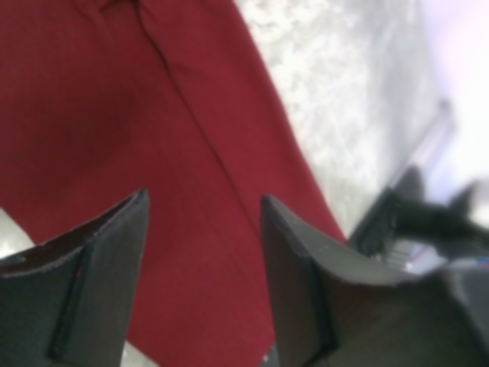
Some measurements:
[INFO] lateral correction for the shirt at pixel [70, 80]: Left
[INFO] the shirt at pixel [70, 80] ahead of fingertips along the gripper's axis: 100 mm
